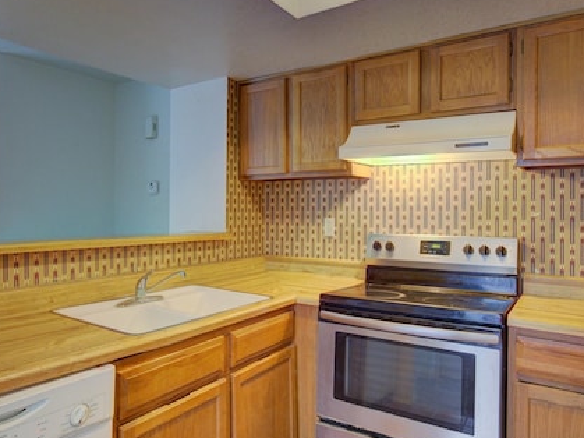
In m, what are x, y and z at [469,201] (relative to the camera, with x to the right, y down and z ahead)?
(0.86, -0.09, 2.20)

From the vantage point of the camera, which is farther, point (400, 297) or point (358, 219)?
point (358, 219)

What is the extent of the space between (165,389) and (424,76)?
68.6 inches

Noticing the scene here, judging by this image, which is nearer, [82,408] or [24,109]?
[82,408]

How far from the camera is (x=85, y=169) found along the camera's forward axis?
12.0 feet

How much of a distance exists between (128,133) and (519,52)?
122 inches

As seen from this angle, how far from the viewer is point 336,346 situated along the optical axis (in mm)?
1884

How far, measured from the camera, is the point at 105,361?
115cm

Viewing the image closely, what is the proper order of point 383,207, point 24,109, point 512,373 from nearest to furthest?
point 512,373 → point 383,207 → point 24,109

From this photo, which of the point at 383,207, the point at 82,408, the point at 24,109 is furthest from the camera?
the point at 24,109

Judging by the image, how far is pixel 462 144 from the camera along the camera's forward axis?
1849mm

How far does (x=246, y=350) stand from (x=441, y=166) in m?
1.35

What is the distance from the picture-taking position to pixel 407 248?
226 centimetres

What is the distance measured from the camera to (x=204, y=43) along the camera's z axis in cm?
198

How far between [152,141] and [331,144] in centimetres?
198

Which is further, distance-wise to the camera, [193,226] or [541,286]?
[193,226]

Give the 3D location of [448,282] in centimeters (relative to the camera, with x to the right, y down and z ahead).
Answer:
(75, 30, 216)

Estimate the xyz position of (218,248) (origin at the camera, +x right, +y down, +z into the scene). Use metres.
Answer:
(-0.44, 0.17, 2.50)

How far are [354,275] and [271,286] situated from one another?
534mm

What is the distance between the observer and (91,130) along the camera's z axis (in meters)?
3.69

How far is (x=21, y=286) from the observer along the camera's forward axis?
5.21ft

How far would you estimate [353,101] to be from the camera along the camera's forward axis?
88.7 inches

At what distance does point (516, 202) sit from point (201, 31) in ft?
5.36
